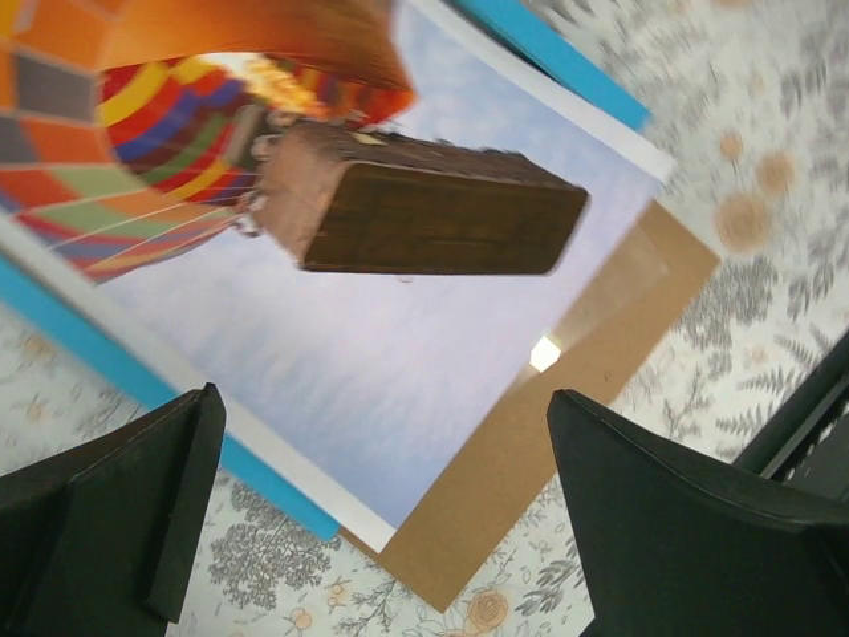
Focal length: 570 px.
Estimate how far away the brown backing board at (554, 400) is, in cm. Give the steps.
Physical span ≈ 30.5 cm
Edge pixels: (390, 573), (702, 246)
Span in pixels = √((702 - 390)² + (573 - 246)²) = 452 px
Depth = focal length · physical span / span in pixels = 570 · 30.5 / 452 = 38.5 cm
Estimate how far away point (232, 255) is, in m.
0.359
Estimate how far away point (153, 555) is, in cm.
10.6
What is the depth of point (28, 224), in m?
0.350
